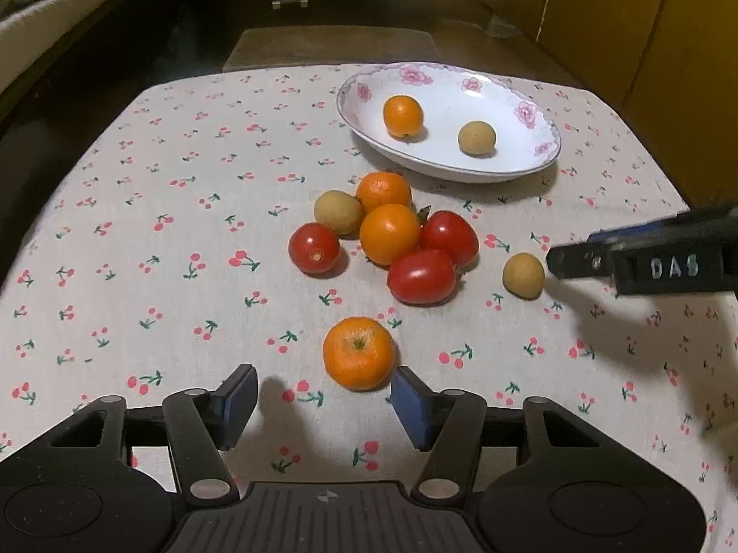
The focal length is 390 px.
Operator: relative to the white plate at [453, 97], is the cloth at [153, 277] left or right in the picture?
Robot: Left.
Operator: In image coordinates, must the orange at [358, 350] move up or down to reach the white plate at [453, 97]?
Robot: Up.
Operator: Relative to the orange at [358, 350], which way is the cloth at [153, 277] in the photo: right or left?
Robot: Left.
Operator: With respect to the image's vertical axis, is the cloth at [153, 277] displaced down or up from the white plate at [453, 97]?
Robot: Down.
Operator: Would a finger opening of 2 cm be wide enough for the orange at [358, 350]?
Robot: No.
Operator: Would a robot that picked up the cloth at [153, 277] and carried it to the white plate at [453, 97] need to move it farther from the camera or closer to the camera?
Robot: Farther.
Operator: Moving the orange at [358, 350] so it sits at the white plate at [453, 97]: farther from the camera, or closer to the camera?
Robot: Farther.
